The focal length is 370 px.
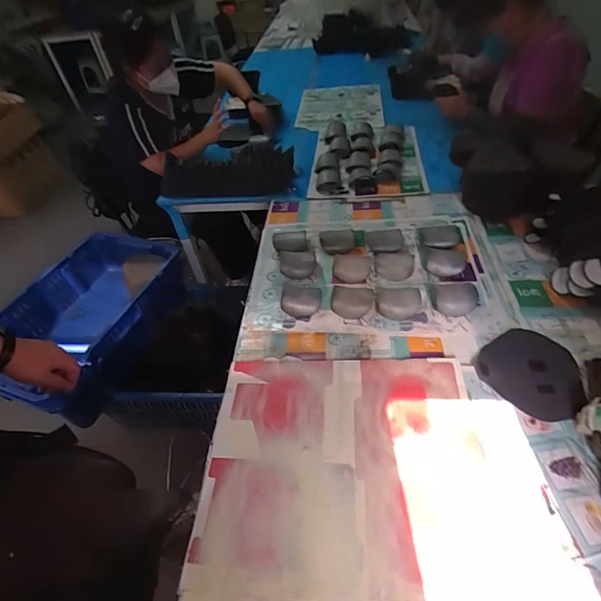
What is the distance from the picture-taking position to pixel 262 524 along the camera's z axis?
0.574m

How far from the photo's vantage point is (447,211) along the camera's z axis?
112.0cm

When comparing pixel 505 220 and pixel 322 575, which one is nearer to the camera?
pixel 322 575

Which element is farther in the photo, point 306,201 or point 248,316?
point 306,201

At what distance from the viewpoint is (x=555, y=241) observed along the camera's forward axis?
3.163ft

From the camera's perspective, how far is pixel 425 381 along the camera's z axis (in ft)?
2.355

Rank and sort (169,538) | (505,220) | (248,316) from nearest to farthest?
(248,316)
(505,220)
(169,538)

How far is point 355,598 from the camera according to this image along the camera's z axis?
501 mm

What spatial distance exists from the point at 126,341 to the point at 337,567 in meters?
1.393

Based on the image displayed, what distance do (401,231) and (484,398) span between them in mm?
530

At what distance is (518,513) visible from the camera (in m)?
0.559

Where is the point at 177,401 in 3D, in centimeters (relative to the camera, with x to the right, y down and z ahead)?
(-41.0, 33.5, 122.7)

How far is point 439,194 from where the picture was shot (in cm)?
118.8

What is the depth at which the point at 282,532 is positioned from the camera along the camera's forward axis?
56.5 centimetres

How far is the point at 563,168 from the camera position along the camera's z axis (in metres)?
0.969

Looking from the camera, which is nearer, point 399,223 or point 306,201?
point 399,223

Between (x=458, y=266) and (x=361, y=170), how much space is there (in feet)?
1.827

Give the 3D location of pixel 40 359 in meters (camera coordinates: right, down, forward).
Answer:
(-0.429, 0.097, 0.610)

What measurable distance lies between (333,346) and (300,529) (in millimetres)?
352

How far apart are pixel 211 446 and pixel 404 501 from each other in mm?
342

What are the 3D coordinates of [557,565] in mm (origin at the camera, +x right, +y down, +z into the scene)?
(359, 370, 517)

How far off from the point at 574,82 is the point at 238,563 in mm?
1778

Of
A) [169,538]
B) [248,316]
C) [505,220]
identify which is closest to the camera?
[248,316]
